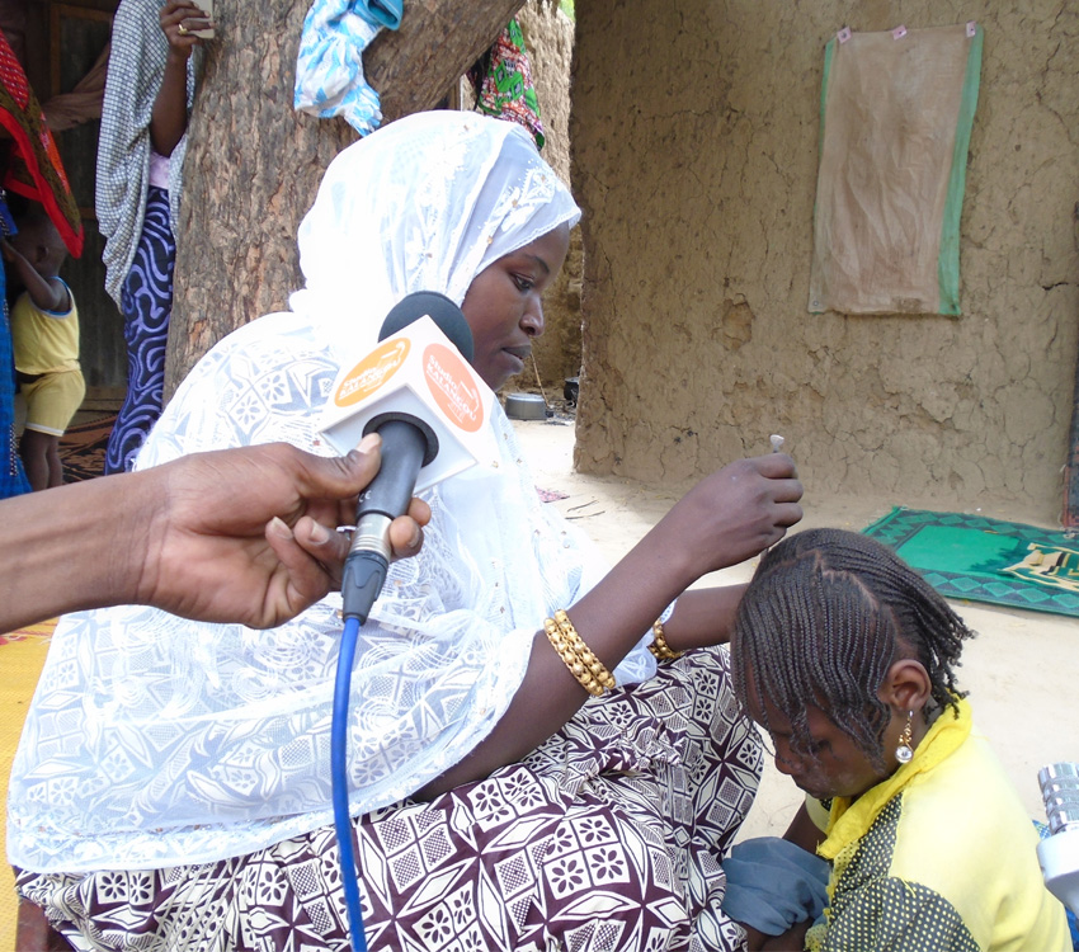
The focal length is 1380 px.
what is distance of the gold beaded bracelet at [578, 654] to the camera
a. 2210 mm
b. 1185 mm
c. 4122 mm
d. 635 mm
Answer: b
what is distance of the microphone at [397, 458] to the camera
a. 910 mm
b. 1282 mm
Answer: a
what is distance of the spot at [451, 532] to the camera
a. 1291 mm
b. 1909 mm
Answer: a
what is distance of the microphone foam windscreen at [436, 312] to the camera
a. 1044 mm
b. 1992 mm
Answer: a
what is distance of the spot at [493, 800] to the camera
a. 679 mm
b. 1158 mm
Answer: b
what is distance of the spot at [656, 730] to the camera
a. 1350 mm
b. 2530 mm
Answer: a
